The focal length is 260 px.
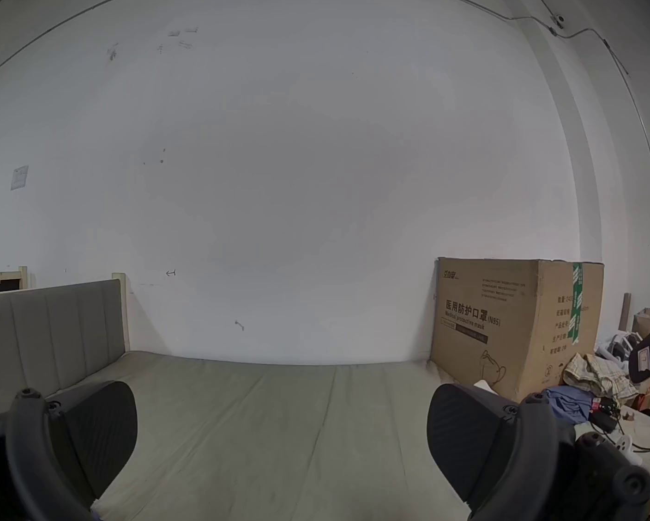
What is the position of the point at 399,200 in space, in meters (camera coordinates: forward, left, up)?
(1.186, -0.353, 0.277)

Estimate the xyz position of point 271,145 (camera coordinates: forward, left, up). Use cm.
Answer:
(111.1, 23.5, 52.7)

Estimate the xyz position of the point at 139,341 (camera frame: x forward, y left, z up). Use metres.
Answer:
(1.026, 0.898, -0.410)

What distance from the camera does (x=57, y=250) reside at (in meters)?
0.93

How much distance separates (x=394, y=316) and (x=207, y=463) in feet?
3.20

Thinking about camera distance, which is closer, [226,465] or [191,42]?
[226,465]

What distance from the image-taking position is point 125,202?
39.84 inches

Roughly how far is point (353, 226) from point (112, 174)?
1.25 m

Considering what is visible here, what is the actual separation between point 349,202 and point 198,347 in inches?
37.83

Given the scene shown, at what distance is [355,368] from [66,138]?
206.2cm

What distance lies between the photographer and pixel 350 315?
3.828 ft

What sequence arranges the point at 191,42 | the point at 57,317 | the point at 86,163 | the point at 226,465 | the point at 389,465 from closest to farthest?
the point at 226,465
the point at 389,465
the point at 57,317
the point at 86,163
the point at 191,42

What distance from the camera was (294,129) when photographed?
112.3 centimetres

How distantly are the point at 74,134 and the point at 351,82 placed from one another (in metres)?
1.64

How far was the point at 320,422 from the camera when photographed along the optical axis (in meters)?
0.67

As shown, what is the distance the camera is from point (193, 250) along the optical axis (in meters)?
1.07

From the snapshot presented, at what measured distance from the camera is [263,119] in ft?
3.62

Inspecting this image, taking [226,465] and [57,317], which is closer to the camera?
[226,465]

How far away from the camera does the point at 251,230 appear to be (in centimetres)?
110.7

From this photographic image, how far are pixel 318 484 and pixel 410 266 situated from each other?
0.98m

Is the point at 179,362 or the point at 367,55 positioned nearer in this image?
the point at 179,362

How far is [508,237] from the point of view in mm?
1268

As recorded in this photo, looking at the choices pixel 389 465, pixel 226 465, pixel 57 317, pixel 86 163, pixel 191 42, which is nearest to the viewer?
pixel 226 465
